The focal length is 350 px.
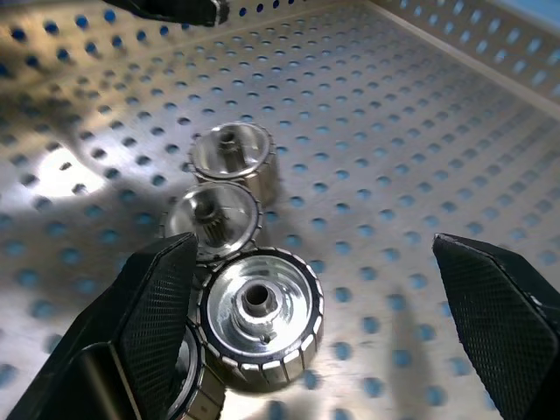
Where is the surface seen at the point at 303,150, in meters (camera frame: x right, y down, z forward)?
(0.014, -0.032, 0.180)

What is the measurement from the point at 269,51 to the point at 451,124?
12.8 cm

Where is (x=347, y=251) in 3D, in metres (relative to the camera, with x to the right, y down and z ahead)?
(0.030, 0.017, 0.145)

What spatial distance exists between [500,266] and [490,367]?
0.02 meters

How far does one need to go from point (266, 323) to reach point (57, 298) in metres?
0.08

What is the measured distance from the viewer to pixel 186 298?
9.5cm

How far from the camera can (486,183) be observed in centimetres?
17.8

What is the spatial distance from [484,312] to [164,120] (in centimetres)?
17.0

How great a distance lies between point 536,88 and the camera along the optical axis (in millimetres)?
234

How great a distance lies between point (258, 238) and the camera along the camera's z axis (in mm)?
145

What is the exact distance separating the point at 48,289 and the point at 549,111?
0.968 feet

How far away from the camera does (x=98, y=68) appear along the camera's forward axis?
21.2 centimetres

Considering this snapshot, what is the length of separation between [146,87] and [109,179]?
75 millimetres

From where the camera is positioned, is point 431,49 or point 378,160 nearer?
point 378,160

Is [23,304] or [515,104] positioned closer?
[23,304]

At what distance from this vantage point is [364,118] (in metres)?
0.20

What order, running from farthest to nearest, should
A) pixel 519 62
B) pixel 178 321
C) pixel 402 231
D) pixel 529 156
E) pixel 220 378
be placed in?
1. pixel 519 62
2. pixel 529 156
3. pixel 402 231
4. pixel 220 378
5. pixel 178 321

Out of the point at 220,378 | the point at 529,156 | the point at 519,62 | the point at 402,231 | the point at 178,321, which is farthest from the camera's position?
the point at 519,62

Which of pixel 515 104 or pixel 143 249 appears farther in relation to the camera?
pixel 515 104

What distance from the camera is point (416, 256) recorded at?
146 millimetres

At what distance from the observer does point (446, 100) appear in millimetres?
220

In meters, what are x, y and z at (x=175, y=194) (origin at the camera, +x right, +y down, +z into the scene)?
(-0.046, -0.008, 0.157)

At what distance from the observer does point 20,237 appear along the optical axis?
5.42 inches
